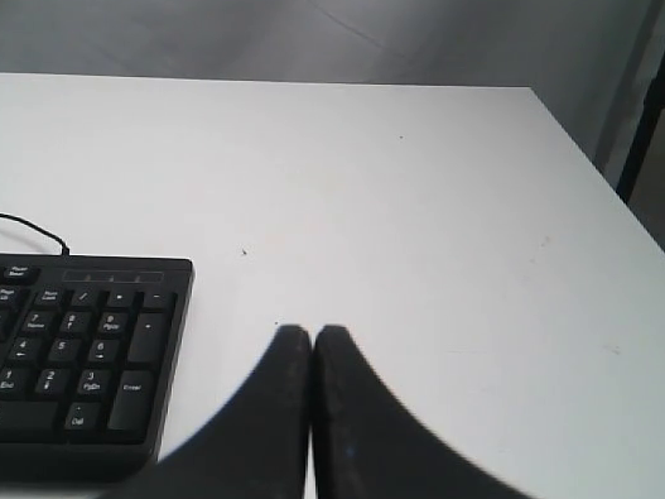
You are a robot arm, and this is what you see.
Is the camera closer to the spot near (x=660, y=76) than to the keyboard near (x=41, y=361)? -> no
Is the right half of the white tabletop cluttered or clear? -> It is clear, apart from a few small specks and marks.
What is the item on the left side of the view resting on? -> It is resting on a white tabletop.
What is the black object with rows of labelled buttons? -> It is a computer keyboard, with its number pad end in view.
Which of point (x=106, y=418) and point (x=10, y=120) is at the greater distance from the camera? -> Point (x=10, y=120) is more distant.
